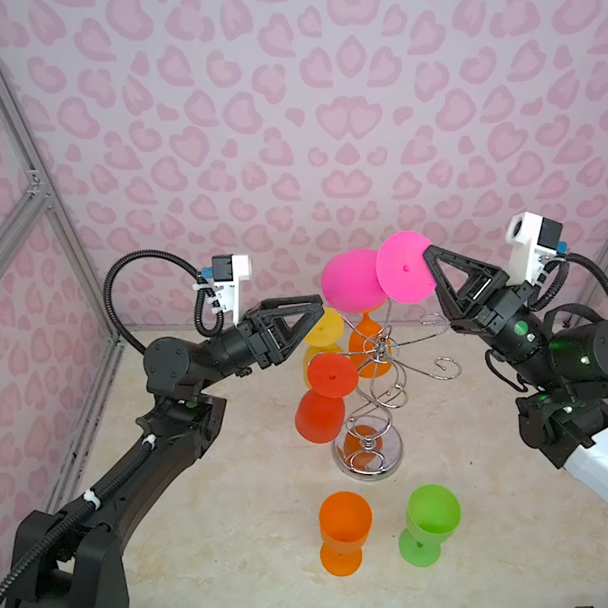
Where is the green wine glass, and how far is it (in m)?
(433, 513), 0.798 m
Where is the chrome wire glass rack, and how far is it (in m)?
(369, 448), 0.986 m
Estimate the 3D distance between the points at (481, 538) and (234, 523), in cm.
46.1
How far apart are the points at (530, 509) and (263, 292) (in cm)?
75.1
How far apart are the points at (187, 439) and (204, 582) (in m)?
0.389
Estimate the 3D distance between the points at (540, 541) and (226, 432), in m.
0.649
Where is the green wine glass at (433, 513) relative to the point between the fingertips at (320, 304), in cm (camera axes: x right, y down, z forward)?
18.8, 32.3, 17.6
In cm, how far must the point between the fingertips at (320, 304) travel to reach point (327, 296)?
3.6
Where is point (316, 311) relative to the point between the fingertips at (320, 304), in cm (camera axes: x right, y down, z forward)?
-0.5, 1.3, -3.6
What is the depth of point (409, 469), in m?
0.974
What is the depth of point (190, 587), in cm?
83.5
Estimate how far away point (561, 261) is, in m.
0.527
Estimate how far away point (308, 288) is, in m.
1.179
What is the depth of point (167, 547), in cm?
87.8
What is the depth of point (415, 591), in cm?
82.9
